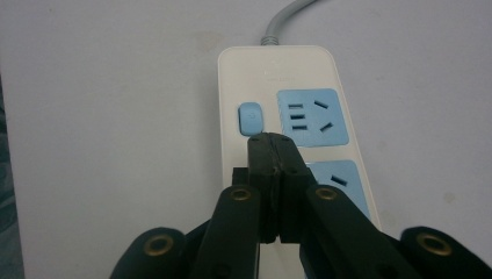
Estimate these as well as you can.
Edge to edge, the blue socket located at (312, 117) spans 0.033 m.
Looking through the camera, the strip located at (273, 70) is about 0.143 m away.
